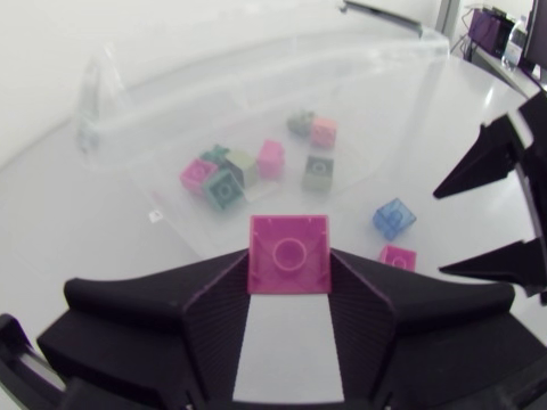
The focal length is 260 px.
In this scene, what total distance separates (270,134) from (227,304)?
96mm

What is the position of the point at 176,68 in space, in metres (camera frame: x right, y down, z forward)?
(-0.100, -0.134, 0.220)

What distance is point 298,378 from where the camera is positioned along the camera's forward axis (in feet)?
0.558

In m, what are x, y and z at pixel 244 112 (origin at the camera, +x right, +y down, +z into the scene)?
(-0.012, -0.037, 0.098)

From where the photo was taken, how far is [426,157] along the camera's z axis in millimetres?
310

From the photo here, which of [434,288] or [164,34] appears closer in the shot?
[434,288]

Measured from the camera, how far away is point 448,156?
1.021 feet

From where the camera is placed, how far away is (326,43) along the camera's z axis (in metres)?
0.276

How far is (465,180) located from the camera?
6.95 inches

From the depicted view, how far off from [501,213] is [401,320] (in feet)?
1.161

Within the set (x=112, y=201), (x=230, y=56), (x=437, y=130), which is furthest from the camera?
(x=437, y=130)

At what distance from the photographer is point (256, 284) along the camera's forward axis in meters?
0.097

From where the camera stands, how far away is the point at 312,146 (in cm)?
17.4

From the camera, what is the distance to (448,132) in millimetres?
346

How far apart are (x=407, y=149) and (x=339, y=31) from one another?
185 millimetres

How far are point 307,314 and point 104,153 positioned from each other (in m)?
0.188

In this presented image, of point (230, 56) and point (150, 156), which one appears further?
point (230, 56)

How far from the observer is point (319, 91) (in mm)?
116

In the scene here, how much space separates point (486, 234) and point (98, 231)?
0.461 metres

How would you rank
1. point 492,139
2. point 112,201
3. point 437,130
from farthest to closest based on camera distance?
1. point 437,130
2. point 112,201
3. point 492,139

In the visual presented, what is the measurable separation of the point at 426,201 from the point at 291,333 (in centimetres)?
21.1

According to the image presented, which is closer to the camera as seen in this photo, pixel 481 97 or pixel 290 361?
pixel 290 361

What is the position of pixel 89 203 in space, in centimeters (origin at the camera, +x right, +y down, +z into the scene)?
(-24.4, 0.3, 27.9)
